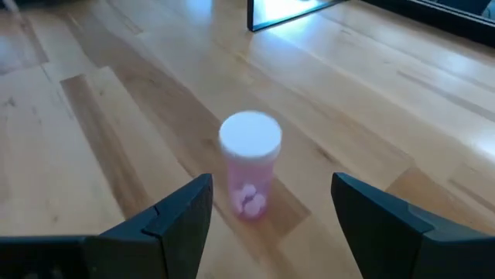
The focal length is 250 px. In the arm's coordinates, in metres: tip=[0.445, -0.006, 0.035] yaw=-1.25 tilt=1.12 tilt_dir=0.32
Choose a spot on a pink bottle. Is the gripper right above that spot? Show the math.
Pink bottle: pixel (250, 132)
Spot straight below the gripper: (276, 182)
Gap right in the picture ≈ -0.010 m
Gap up in the picture ≈ 0.013 m
Picture right, in the arm's axes = (cos(yaw), sin(yaw)) = (cos(-1.25), sin(-1.25)) = (0.315, -0.949)
Picture up, in the arm's axes = (-sin(yaw), cos(yaw)) = (0.949, 0.315)
Move = gap right × picture right + gap up × picture up = -0.010 × (0.315, -0.949) + 0.013 × (0.949, 0.315) = (0.009, 0.014) m
Goal = tip + move = (0.445, -0.006) + (0.009, 0.014) = (0.454, 0.008) m
Length of the move = √(0.009² + 0.014²) = 0.017 m
Lined up (within 0.02 m)? 0.017 < 0.02, so yes
